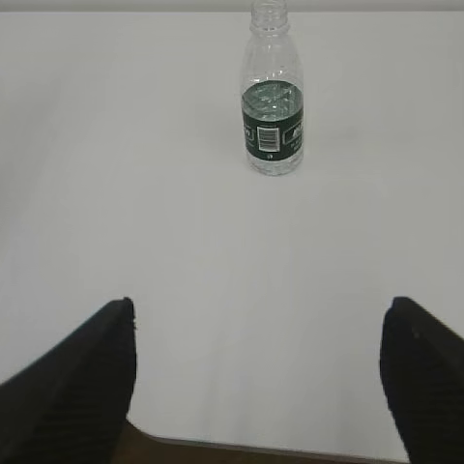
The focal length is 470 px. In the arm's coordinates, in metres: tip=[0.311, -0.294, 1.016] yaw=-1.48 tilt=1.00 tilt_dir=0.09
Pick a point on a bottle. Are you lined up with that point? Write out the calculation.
Bottle: at (271, 82)
Spot straight below the gripper: (250, 448)
Offset right in the picture ≈ 0.022 m
Offset up in the picture ≈ 0.283 m
Picture right, in the arm's axes = (cos(yaw), sin(yaw)) = (cos(-1.48), sin(-1.48)) = (0.091, -0.996)
Picture up, in the arm's axes = (-sin(yaw), cos(yaw)) = (0.996, 0.091)
Move = offset right × picture right + offset up × picture up = 0.022 × (0.091, -0.996) + 0.283 × (0.996, 0.091) = (0.284, 0.004) m
New position = tip + move = (0.311, -0.294) + (0.284, 0.004) = (0.595, -0.290) m
Distance to move = √(0.284² + 0.004²) = 0.284 m
Lined up (within 0.02 m)? 0.284 ≥ 0.02, so no
